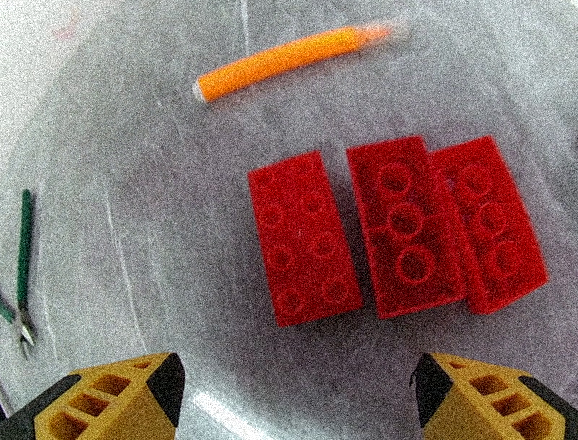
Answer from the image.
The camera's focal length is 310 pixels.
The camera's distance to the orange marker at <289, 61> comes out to 15 centimeters.
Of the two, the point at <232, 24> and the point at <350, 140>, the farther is the point at <232, 24>.
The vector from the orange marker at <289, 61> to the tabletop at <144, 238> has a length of 13 centimeters.
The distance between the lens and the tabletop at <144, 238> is 15 centimeters.
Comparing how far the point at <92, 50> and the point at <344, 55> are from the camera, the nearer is the point at <344, 55>.
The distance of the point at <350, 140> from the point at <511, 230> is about 8 centimeters.
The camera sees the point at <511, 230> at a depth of 9 centimeters.
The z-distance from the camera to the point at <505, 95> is 13 centimeters.
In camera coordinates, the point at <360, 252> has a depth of 13 centimeters.
